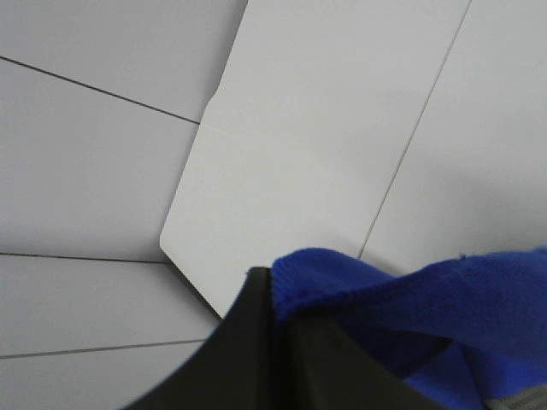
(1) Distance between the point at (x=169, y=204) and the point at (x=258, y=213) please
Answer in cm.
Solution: 32 centimetres.
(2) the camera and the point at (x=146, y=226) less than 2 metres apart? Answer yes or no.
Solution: Yes.
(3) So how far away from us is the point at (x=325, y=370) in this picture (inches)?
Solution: 3 inches.
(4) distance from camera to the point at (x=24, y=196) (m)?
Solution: 0.86 metres.
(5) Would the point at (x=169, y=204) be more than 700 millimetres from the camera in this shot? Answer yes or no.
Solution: Yes.
